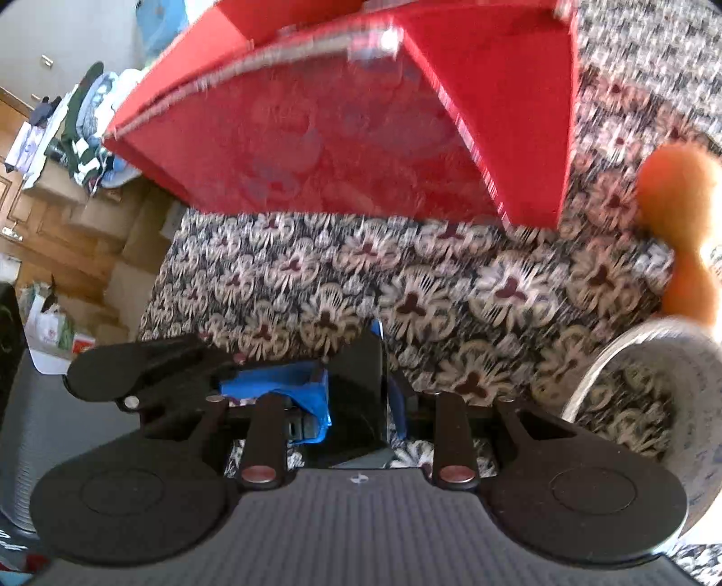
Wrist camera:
Relative to the camera, point (x=405, y=219) sits at a depth of 19.4 centimetres.
Compared with point (x=86, y=411), point (x=339, y=258) is farther from the lens by 10.7 centimetres.
The z-distance from the camera to the floral-patterned cloth near (x=451, y=289) is 16.9 centimetres.
Measured from the camera, point (x=261, y=136) is 14.3 centimetres away.
The distance from point (x=86, y=411) to the floral-patterned cloth near (x=451, y=289) is 18.4 centimetres.
Point (x=456, y=257) and point (x=174, y=288) sit about 24.2 centimetres from each other.
